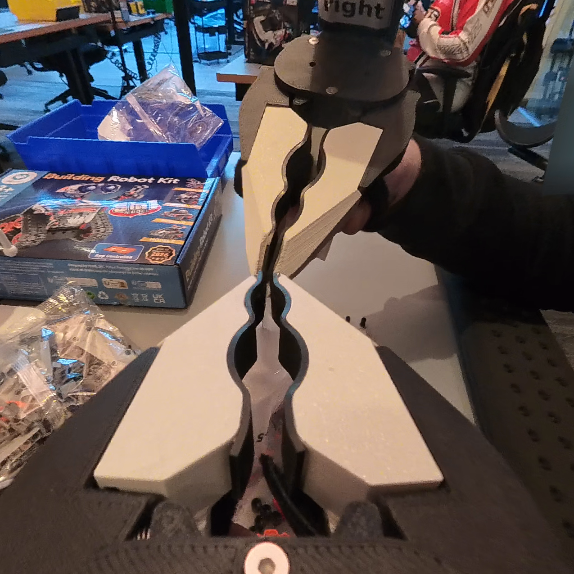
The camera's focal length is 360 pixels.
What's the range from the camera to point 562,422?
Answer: 290 millimeters.
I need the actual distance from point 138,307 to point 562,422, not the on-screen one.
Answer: Close to 410 millimeters.
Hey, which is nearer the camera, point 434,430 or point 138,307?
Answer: That would be point 434,430.
